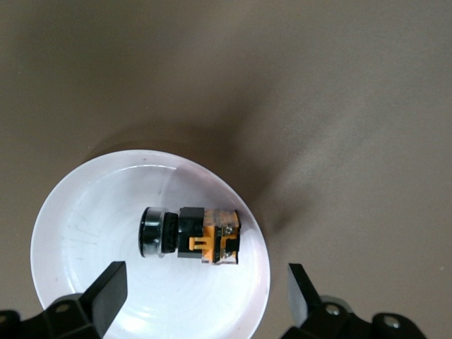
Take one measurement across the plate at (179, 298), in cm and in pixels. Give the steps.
True size ≈ 17.8 cm
Opposite edges: (31, 244), (265, 244)
Size in the image = 265 − 31 = 234 px
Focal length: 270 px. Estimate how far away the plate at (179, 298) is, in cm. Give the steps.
Depth = focal length × true size / size in the image = 270 × 17.8 / 234 = 20.5 cm
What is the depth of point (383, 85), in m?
0.190
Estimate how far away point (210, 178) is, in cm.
20.0
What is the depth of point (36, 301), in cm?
23.8
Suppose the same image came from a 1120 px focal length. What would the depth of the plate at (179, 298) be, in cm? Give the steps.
Depth = focal length × true size / size in the image = 1120 × 17.8 / 234 = 85.2 cm
